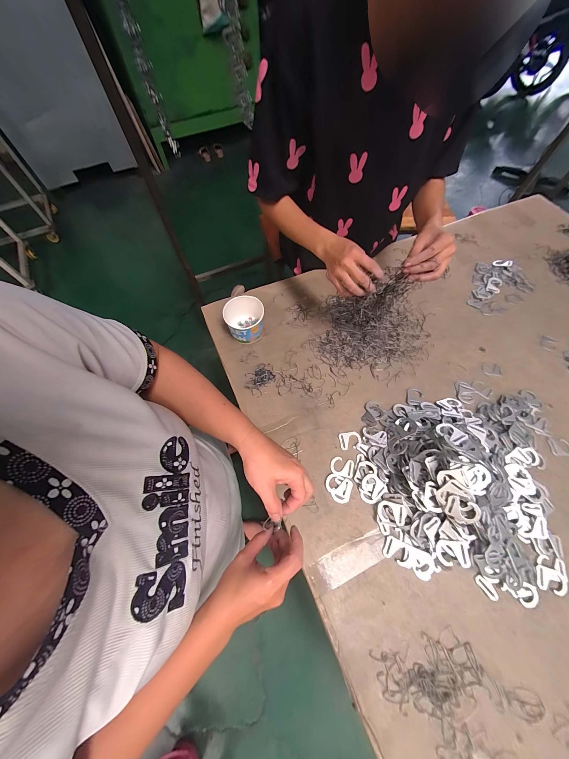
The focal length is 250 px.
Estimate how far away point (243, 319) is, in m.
0.568
